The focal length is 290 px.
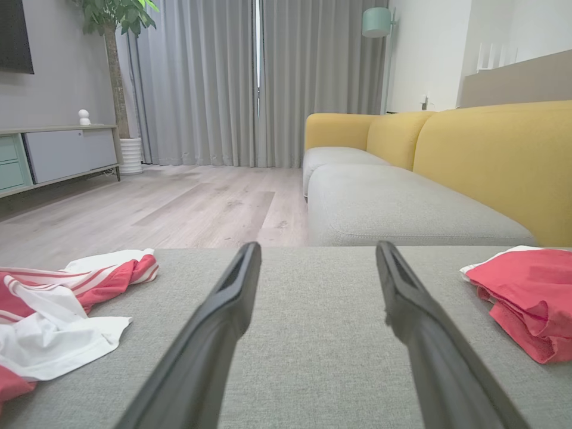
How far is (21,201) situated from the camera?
85.70 inches

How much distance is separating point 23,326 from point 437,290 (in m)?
0.423

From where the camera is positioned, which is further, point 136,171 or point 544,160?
point 136,171

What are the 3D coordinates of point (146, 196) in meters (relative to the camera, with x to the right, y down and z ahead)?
(-1.067, -0.137, 2.355)

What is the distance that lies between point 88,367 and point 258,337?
0.482 feet

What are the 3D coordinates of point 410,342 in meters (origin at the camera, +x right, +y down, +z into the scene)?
(0.034, 0.035, 0.075)

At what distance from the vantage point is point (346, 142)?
9.361ft

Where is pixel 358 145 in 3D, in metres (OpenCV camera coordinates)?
(0.712, -0.682, 2.835)

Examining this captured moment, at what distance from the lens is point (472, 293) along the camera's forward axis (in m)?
0.332

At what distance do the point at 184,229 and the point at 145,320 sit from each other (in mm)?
1416

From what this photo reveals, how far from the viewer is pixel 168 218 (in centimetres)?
185.2

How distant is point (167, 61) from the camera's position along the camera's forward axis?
3.583 meters

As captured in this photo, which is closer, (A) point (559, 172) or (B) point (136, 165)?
(A) point (559, 172)

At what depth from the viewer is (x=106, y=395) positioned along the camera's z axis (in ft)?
0.757

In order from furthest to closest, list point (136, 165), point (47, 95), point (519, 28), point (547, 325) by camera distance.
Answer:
point (136, 165)
point (47, 95)
point (519, 28)
point (547, 325)

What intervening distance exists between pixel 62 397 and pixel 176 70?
400.3cm

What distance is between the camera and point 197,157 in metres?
3.871

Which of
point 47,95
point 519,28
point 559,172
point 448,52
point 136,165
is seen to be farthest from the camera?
point 136,165

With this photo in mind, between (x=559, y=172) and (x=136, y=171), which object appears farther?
(x=136, y=171)

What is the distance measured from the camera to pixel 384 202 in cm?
82.5

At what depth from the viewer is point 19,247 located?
4.744 feet

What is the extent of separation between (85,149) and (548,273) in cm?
285.6

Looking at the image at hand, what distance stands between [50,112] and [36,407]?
9.847 feet
